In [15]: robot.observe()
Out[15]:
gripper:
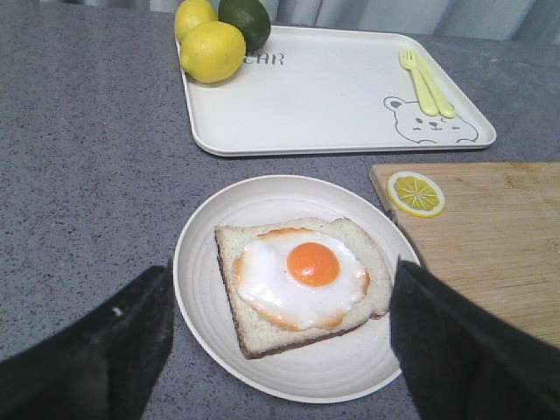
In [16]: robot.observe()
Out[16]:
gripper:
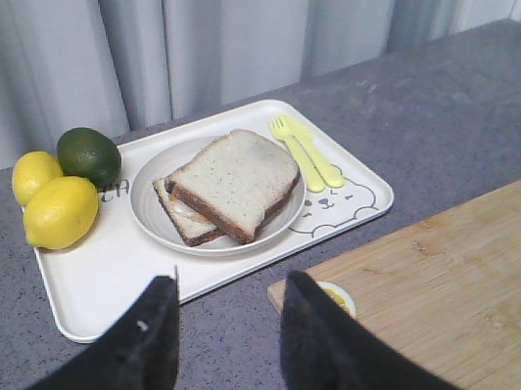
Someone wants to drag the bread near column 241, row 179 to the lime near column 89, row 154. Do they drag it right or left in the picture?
left
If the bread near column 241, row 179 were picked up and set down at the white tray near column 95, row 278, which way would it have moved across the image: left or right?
left
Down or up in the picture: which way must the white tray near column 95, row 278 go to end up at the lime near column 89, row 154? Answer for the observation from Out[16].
up
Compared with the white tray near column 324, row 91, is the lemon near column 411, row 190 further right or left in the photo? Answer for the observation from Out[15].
right
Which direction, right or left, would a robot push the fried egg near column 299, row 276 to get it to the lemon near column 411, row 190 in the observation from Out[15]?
right
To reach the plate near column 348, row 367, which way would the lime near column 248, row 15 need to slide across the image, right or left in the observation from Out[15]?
right
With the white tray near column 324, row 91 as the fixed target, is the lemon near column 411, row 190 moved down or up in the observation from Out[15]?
up
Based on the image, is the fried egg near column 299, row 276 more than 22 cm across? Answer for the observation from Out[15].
no
